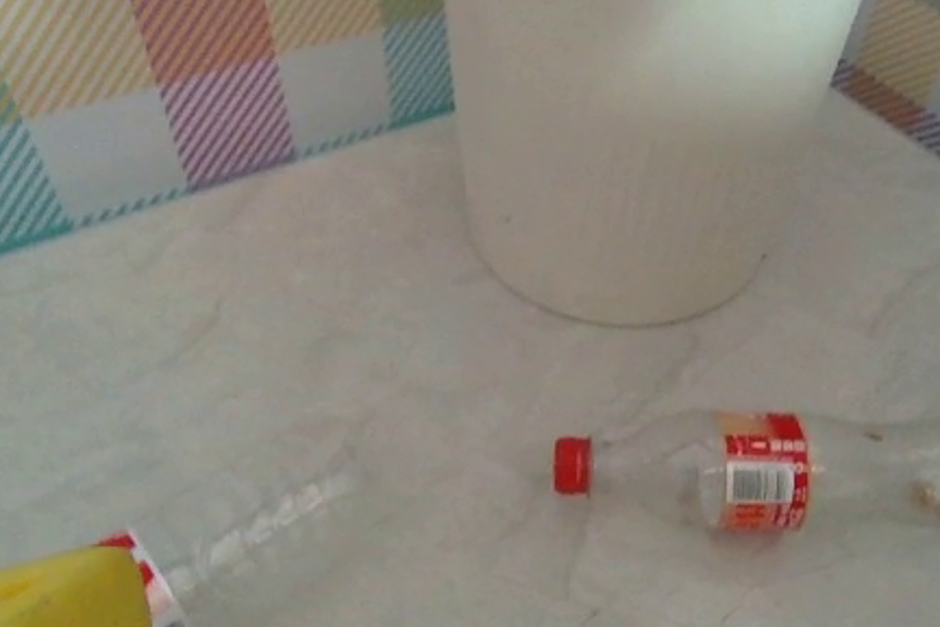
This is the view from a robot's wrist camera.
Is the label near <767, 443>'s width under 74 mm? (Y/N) Y
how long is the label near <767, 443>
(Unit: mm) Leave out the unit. 58
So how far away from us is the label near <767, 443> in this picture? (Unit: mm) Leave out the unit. 431
